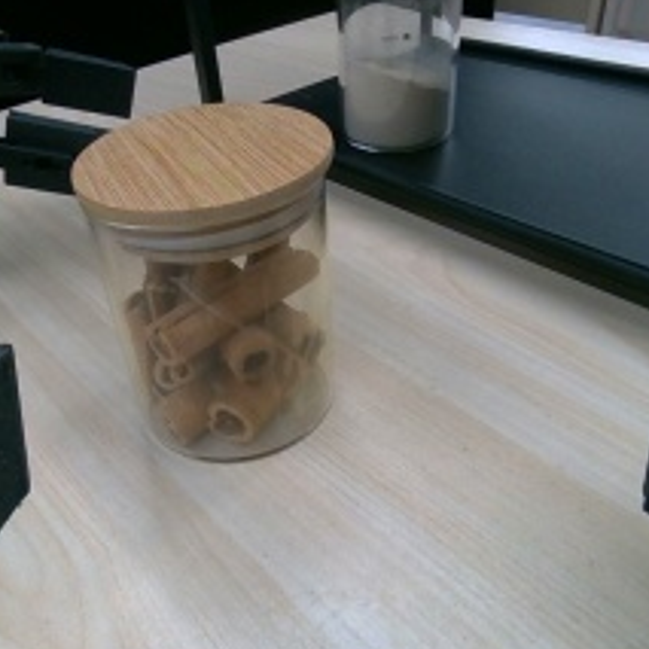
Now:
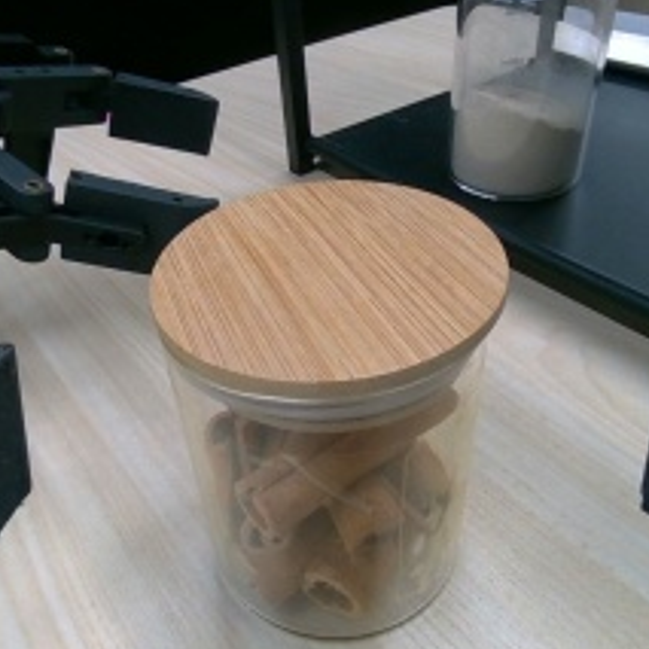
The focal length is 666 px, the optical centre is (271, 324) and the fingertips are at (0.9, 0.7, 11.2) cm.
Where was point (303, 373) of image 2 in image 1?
[178, 205]
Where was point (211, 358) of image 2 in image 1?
[114, 203]
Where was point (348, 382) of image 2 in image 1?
[209, 208]
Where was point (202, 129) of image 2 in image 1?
[123, 95]
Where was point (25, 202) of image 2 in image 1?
out of view
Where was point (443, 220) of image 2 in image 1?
[291, 120]
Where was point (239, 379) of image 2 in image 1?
[133, 215]
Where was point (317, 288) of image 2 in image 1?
[194, 163]
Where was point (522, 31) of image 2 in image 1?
[389, 8]
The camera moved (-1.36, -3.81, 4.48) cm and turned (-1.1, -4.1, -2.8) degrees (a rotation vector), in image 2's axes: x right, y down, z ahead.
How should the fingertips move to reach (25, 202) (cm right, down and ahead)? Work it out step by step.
Same point in image 1: out of view, so can't triangulate
Estimated depth ≈ 19.9 cm
Right of the camera = (x - centre x) · depth / focal length = (25 - 271) · 19.9 / 666 = -7.4 cm
Down from the camera = (y - centre y) · depth / focal length = (202 - 324) · 19.9 / 666 = -3.6 cm
Offset = (right, down, depth) - fingertips = (-7.4, -3.6, 19.9) - (0.9, 0.7, 11.2) = (-8.3, -4.3, 8.7) cm
Would closing now pinch that exact spot? no
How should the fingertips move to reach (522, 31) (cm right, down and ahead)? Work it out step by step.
Same point in image 1: (389, 8)
Lens distortion: small
With the camera's turn undone = (389, 8) rotated by (1.1, 4.1, 2.8) degrees = (456, -6)
Shift in x = 456 - 522 = -66 px
Pixels from centre = 456 - 271 = 185 px
Depth = (focal length · move right - pixels from centre · move ahead) / shift = (666 · (-1.36) - 185 · 4.48) / (-66) = (-905.76 - 828.8) / (-66) = -1734.56 / (-66) = 26.3 cm
Right of the camera ≈ 10.1 cm
Down from the camera ≈ -11.7 cm
Offset = (right, down, depth) - fingertips = (10.1, -11.7, 26.3) - (0.9, 0.7, 11.2) = (9.2, -12.4, 15.1) cm
Would closing now pinch that exact spot? no
